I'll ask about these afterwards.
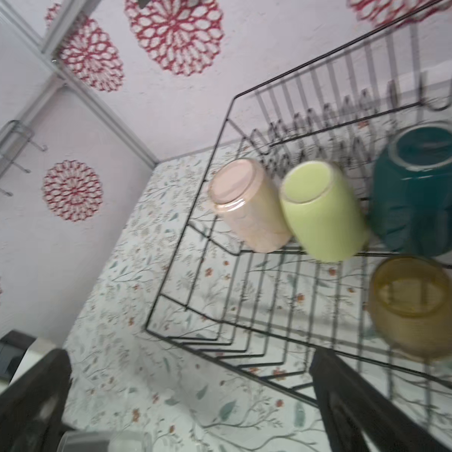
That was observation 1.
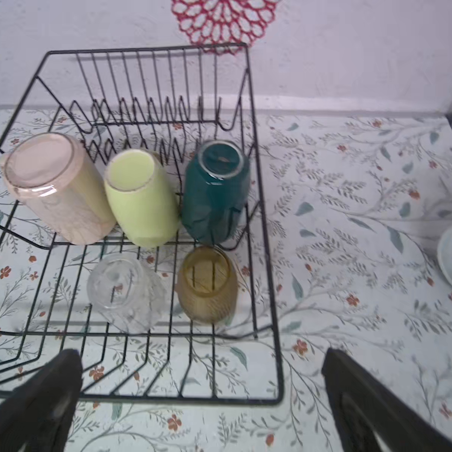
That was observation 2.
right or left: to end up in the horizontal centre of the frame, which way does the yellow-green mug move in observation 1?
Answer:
Left
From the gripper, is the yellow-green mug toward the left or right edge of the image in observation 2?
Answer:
Left
